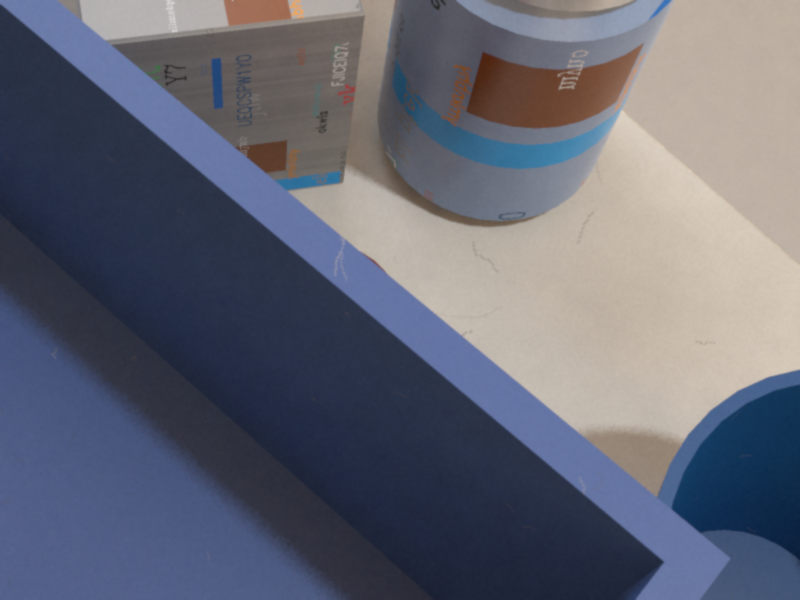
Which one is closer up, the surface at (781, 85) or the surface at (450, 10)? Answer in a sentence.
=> Of the two, the surface at (781, 85) and the surface at (450, 10), the one nearest the camera is the surface at (450, 10).
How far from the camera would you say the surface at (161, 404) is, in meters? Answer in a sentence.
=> The distance from the camera to the surface at (161, 404) is 0.311 m.
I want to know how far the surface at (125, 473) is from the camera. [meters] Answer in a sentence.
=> The distance between the lens and the surface at (125, 473) is 0.303 m.
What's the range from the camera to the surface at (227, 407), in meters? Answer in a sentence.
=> The distance from the camera to the surface at (227, 407) comes out to 0.306 m.
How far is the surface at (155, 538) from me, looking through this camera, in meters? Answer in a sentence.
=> The camera sees the surface at (155, 538) at a depth of 0.297 m.
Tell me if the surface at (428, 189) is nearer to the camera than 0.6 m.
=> Yes.
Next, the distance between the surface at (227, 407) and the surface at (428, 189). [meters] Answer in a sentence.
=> Between the surface at (227, 407) and the surface at (428, 189), the distance is 0.081 m.
